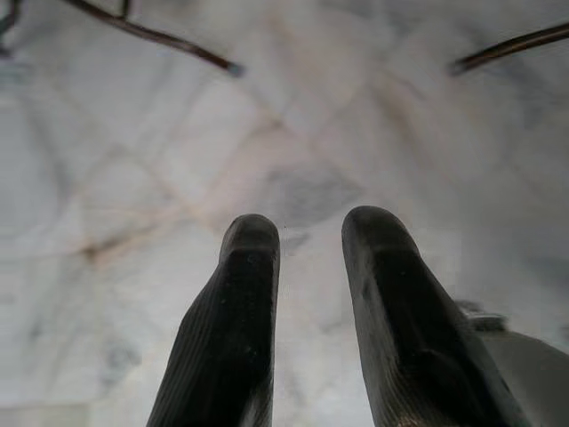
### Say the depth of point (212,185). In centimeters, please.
76 cm.

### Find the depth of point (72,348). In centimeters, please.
78 cm.

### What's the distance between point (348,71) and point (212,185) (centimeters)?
38 cm.

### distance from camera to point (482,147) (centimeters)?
78 cm.

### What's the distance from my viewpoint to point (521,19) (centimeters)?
79 cm.

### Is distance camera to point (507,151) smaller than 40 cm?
No.

